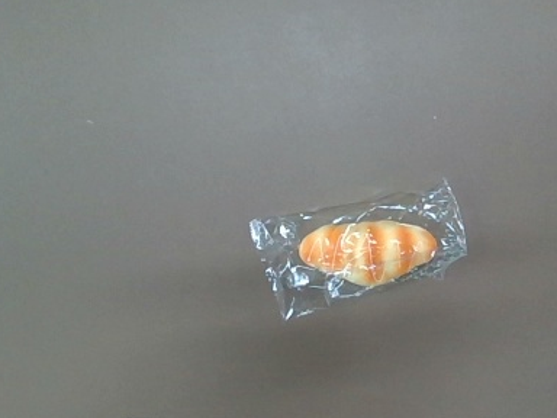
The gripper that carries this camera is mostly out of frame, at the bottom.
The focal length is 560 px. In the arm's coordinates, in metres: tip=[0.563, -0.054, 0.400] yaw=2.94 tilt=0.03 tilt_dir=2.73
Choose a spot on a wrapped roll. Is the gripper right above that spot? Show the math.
Wrapped roll: at (363, 250)
Going straight down, the gripper lands at: (329, 207)
Offset right in the image ≈ 0.031 m
Offset up in the image ≈ -0.037 m
Image right, in the arm's axes = (cos(yaw), sin(yaw)) = (cos(2.94), sin(2.94)) = (-0.980, 0.200)
Image up, in the arm's axes = (-sin(yaw), cos(yaw)) = (-0.200, -0.980)
Move = offset right · image right + offset up · image up = 0.031 · (-0.980, 0.200) + (-0.037) · (-0.200, -0.980) = (-0.023, 0.042) m
New position = tip + move = (0.563, -0.054) + (-0.023, 0.042) = (0.540, -0.012) m
Length of the move = √((-0.023)² + 0.042²) = 0.048 m
Lined up (within 0.02 m)? 0.048 ≥ 0.02, so no
